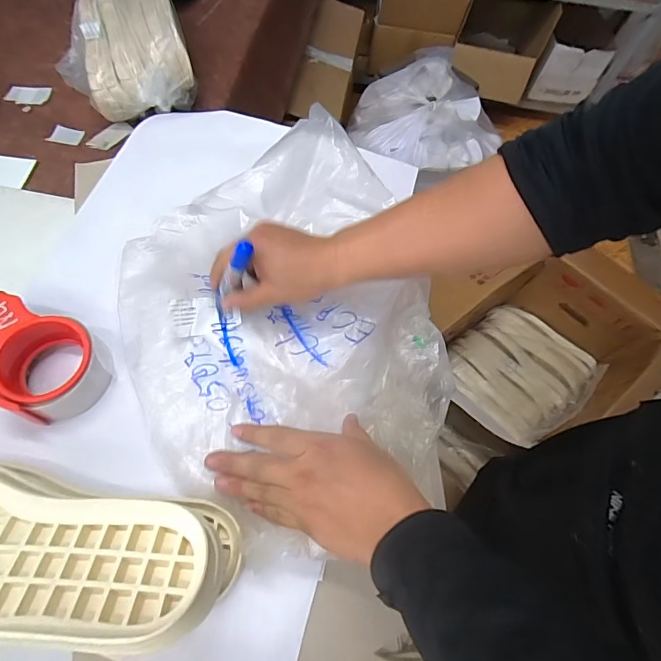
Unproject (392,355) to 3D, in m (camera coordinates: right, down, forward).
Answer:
(0.065, 0.024, 0.454)

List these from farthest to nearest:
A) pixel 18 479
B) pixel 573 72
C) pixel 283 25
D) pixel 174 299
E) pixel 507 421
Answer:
pixel 573 72 → pixel 507 421 → pixel 283 25 → pixel 174 299 → pixel 18 479

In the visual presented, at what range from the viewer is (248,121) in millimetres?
552

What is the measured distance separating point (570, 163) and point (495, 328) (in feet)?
3.122

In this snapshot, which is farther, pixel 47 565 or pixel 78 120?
pixel 78 120

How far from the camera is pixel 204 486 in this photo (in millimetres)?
386

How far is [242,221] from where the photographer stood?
0.421m

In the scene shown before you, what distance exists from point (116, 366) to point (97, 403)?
39mm

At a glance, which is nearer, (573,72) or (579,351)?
(579,351)

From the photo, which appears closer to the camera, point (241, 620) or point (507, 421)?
point (241, 620)

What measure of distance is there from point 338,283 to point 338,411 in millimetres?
130

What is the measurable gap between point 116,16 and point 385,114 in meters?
0.746

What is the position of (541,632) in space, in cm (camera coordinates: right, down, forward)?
(10.0, 14.2, 22.4)

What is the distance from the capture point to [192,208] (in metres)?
0.405

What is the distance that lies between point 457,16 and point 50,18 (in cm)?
129.8

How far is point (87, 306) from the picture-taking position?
43.7 cm

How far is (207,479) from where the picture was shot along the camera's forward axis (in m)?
0.384

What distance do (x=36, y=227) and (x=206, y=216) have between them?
0.759ft

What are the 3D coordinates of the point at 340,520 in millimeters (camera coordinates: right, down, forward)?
(6, 136, 325)

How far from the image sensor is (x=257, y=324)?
44.7 cm

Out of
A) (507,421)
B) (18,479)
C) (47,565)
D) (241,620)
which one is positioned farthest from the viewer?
(507,421)

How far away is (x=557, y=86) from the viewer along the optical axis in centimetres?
155.3

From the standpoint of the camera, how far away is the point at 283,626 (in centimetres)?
35.9
